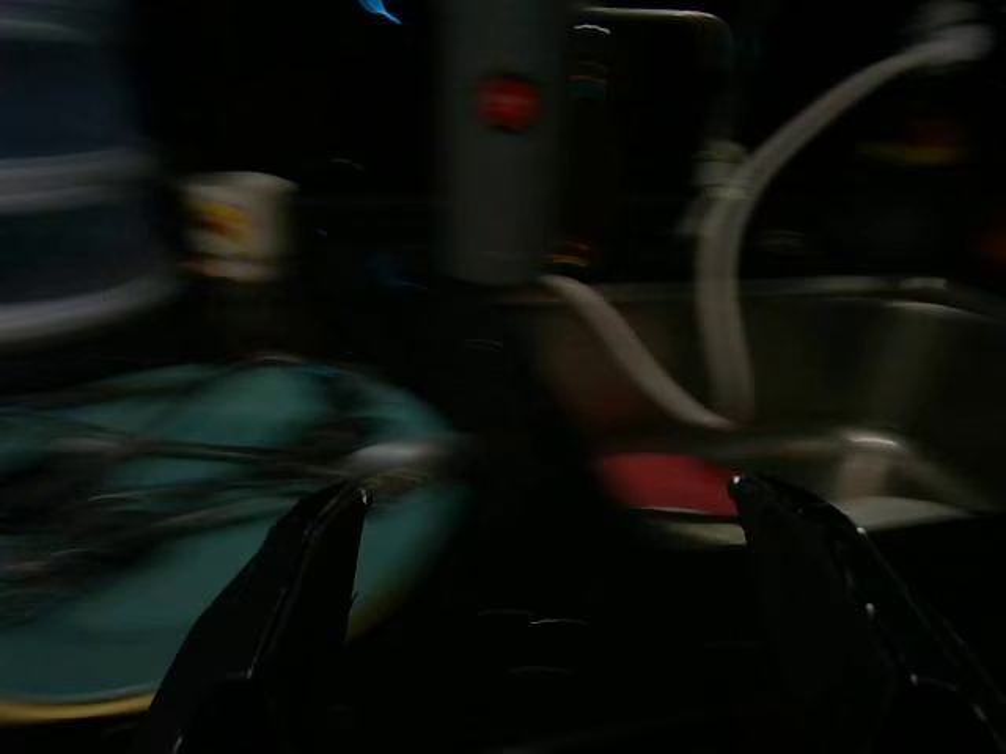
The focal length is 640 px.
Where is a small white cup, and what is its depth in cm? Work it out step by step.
Position in the image: (239, 211)
Edge pixels: (238, 172), (238, 280)
Size in pixels = 280 - 172 = 108 px
Real size: about 9.9 cm
Depth = focal length * real size / size in pixels = 640 * 9.9 / 108 = 58.7 cm
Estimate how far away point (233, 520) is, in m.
0.267
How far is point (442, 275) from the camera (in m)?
0.609
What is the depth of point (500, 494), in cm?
30.4
